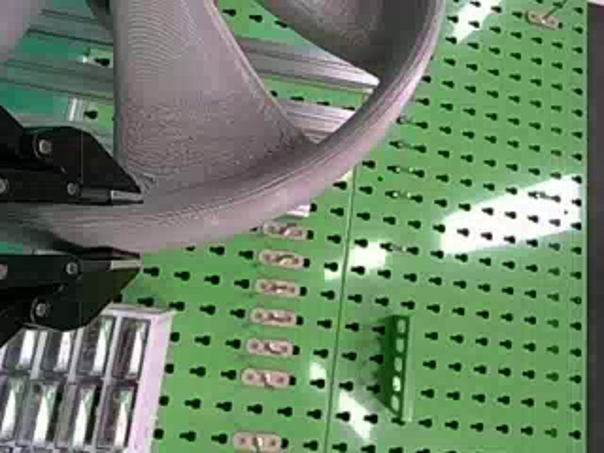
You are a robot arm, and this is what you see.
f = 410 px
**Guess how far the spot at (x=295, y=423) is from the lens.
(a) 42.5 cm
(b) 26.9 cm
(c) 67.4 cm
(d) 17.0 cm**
c

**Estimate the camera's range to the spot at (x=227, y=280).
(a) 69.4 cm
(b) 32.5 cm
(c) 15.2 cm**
a

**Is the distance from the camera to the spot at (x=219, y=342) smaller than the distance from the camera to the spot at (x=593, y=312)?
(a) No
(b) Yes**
b

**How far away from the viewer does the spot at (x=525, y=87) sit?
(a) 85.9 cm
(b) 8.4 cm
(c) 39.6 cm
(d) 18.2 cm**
a

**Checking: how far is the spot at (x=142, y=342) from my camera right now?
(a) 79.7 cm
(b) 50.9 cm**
b

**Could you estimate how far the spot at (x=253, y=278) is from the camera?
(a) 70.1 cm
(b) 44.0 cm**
a

